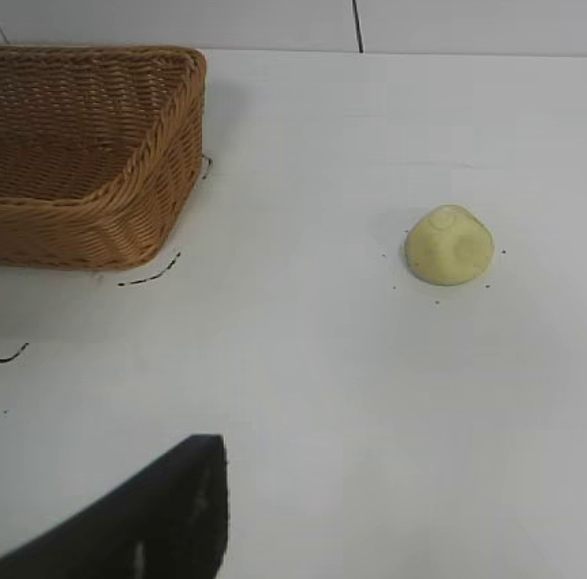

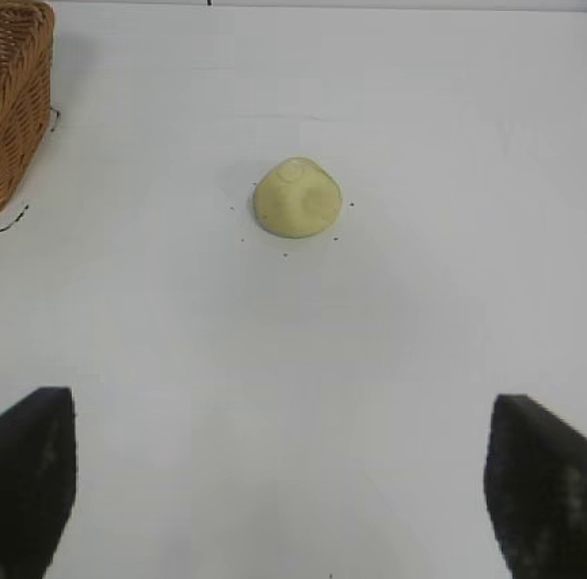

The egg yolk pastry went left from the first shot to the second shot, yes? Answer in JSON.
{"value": "yes"}
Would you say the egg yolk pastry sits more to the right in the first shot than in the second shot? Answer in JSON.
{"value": "yes"}
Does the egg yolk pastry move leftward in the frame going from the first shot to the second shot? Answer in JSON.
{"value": "yes"}
